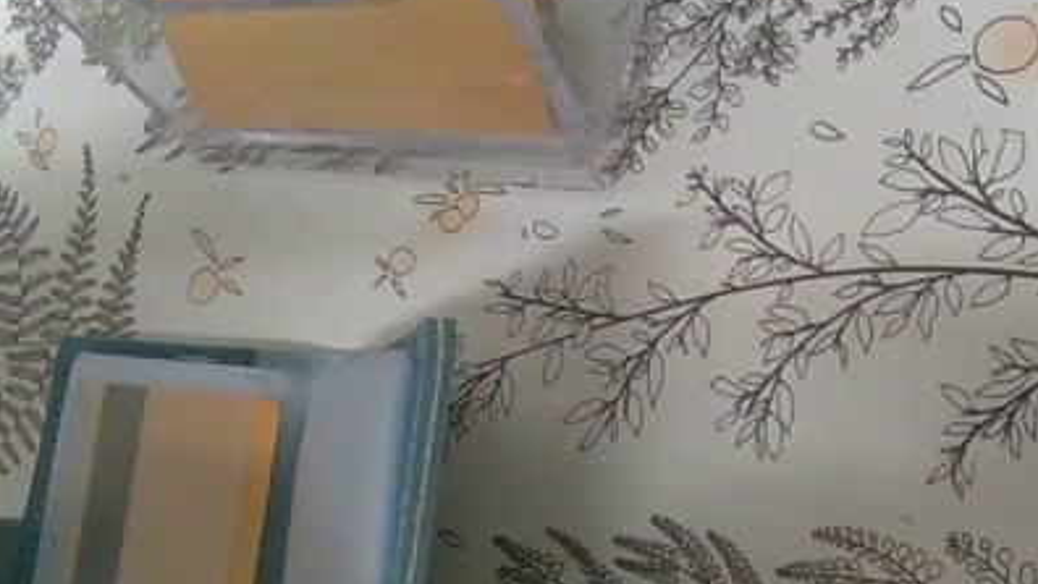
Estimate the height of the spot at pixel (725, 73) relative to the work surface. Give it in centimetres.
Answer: Measured up from the work surface, the spot at pixel (725, 73) is at 0 cm.
